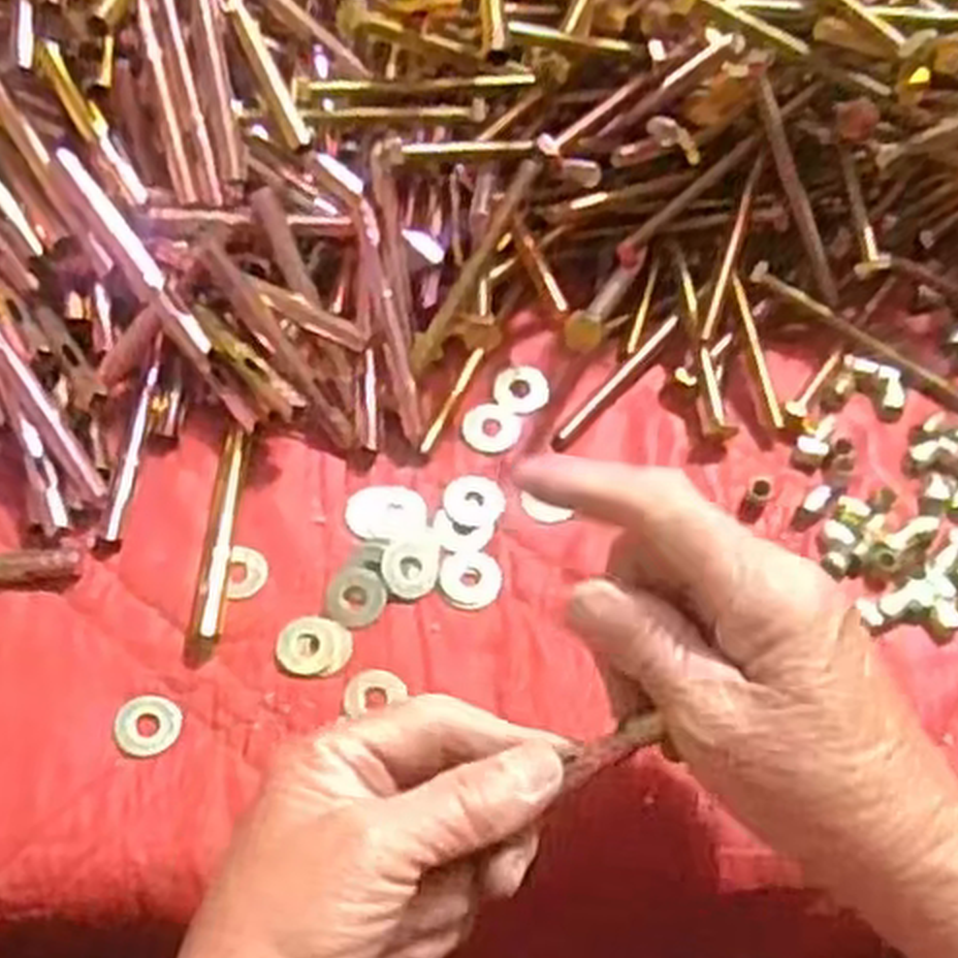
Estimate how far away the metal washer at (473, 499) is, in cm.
45.6
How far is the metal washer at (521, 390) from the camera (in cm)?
48.0
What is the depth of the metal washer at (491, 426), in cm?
46.8
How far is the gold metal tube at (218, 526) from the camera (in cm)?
43.7
